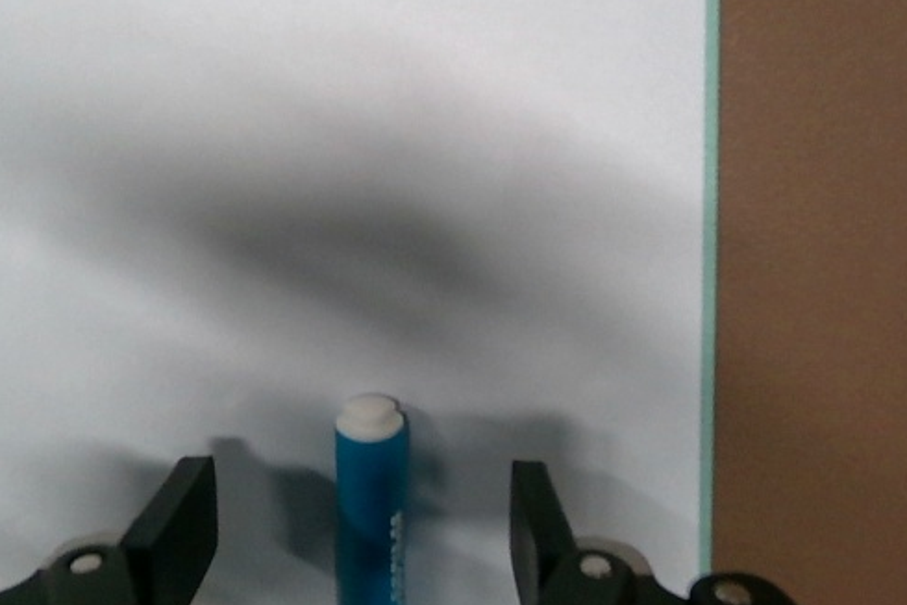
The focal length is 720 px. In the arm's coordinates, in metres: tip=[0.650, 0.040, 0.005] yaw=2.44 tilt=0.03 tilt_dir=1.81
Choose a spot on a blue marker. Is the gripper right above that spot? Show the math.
Blue marker: pixel (371, 539)
Spot straight below the gripper: (368, 495)
Error right in the picture ≈ 0.001 m
Error up in the picture ≈ -0.006 m
Picture right, in the arm's axes = (cos(yaw), sin(yaw)) = (cos(2.44), sin(2.44)) = (-0.764, 0.645)
Picture up, in the arm's axes = (-sin(yaw), cos(yaw)) = (-0.645, -0.764)
Move = error right × picture right + error up × picture up = 0.001 × (-0.764, 0.645) + (-0.006) × (-0.645, -0.764) = (0.003, 0.005) m
New position = tip + move = (0.650, 0.040) + (0.003, 0.005) = (0.653, 0.045) m
Length of the move = √(0.003² + 0.005²) = 0.006 m
Lined up (within 0.02 m)? 0.006 < 0.02, so yes
